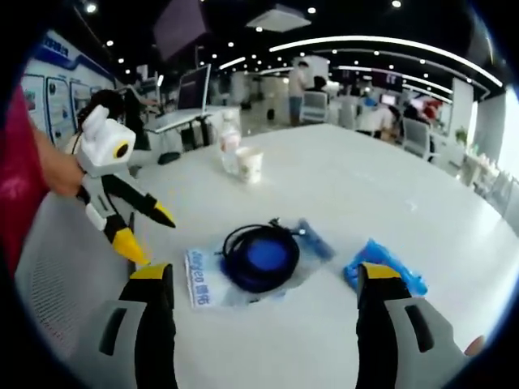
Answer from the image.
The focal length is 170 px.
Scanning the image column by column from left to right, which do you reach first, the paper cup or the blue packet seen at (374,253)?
the paper cup
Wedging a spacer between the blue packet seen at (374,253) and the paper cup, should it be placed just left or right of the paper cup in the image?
right
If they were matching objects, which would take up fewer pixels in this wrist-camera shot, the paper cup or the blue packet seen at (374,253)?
the paper cup
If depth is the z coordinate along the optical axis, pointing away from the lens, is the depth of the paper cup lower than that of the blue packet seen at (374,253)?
no
